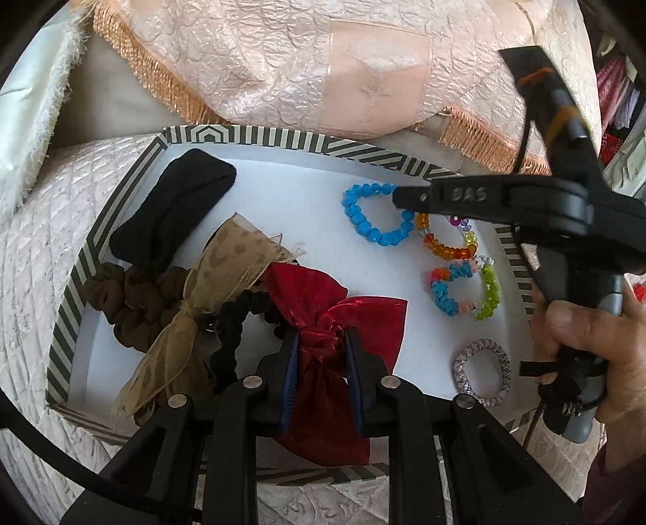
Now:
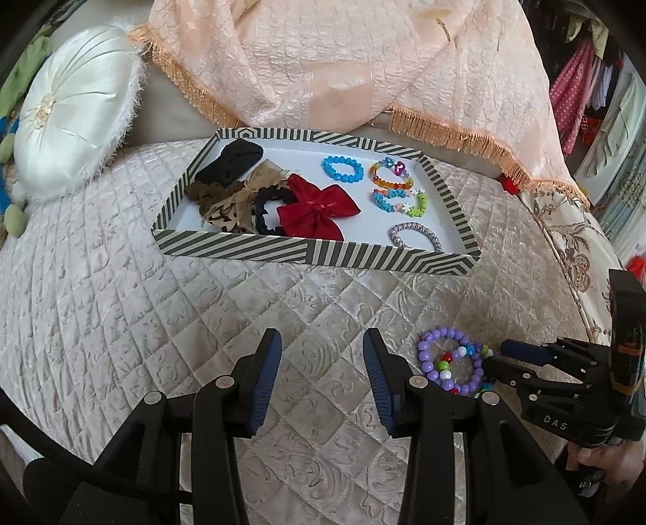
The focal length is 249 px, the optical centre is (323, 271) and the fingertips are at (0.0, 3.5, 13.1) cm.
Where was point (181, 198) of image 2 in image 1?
[83, 306]
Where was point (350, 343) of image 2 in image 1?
out of view
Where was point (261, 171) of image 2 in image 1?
[222, 248]
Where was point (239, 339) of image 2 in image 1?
out of view
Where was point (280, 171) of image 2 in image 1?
[261, 242]
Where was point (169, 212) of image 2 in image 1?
[67, 341]
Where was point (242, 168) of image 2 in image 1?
[192, 219]
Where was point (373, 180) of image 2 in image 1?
[426, 241]
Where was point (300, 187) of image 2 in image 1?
[300, 295]
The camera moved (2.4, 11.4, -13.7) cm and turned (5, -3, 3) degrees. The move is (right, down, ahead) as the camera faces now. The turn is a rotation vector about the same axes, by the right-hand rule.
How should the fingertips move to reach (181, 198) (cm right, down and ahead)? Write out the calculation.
Same point in image 1: (83, 306)
Lens distortion: too large to triangulate
Depth ~ 23.3 cm
Right of the camera ~ -15.7 cm
Down from the camera ~ -8.0 cm
Offset = (right, down, depth) - fingertips = (-15.7, -8.0, 23.3) - (0.0, 3.5, 13.1) = (-15.7, -11.5, 10.2) cm
Is that point where the fingertips would close? no
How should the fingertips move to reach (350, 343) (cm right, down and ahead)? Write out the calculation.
Same point in image 1: out of view, so can't triangulate
Depth ~ 19.1 cm
Right of the camera ~ 2.2 cm
Down from the camera ~ 5.7 cm
Offset = (right, down, depth) - fingertips = (2.2, 5.7, 19.1) - (0.0, 3.5, 13.1) = (2.2, 2.2, 6.0) cm
Is that point where the fingertips would close? no
